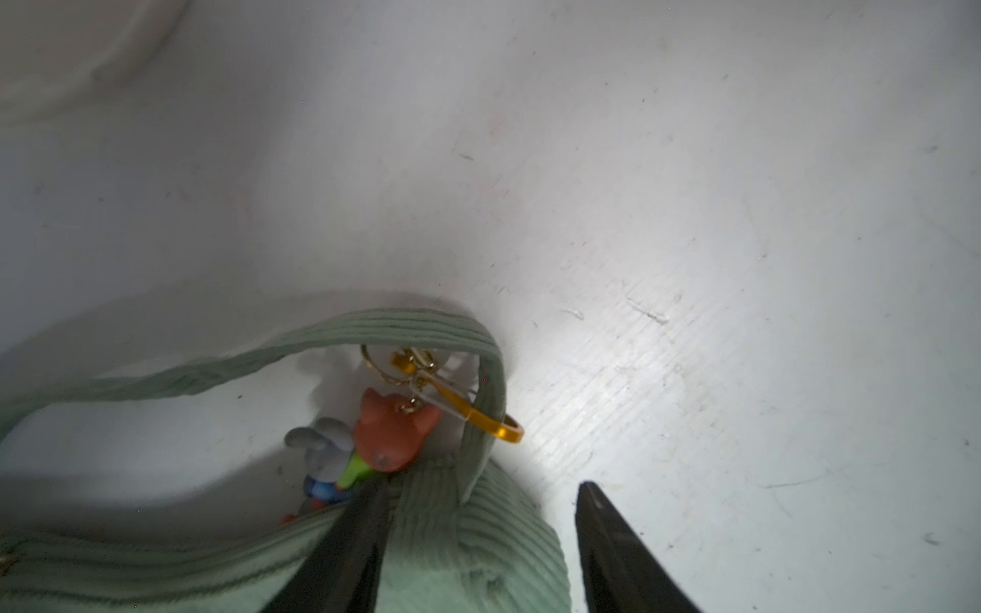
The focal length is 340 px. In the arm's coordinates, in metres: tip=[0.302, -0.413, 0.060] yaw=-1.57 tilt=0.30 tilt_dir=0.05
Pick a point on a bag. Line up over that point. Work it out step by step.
Bag: at (450, 535)
Spot straight below the gripper: (486, 411)
Error right in the picture ≈ -0.011 m
Error up in the picture ≈ -0.018 m
Picture right, in the arm's axes = (cos(yaw), sin(yaw)) = (cos(-1.57), sin(-1.57)) = (0.001, -1.000)
Picture up, in the arm's axes = (-sin(yaw), cos(yaw)) = (1.000, 0.001)
Move = error right × picture right + error up × picture up = -0.011 × (0.001, -1.000) + (-0.018) × (1.000, 0.001) = (-0.018, 0.011) m
Goal = tip + move = (0.302, -0.413) + (-0.018, 0.011) = (0.284, -0.402) m
Length of the move = √((-0.018)² + 0.011²) = 0.021 m
Lined up to begin with (within 0.02 m)? 0.021 ≥ 0.02, so no
